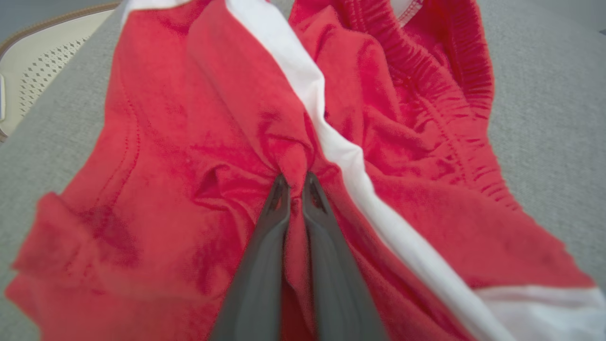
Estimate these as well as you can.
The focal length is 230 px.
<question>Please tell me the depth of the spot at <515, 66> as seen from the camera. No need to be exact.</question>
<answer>~14 cm</answer>
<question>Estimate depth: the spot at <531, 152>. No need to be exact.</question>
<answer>~12 cm</answer>
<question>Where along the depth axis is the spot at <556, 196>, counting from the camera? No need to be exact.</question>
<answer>~11 cm</answer>
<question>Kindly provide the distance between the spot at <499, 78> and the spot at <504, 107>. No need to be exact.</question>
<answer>~2 cm</answer>
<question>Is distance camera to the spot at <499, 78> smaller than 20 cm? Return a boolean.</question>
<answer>true</answer>
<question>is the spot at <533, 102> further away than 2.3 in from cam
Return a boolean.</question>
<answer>true</answer>
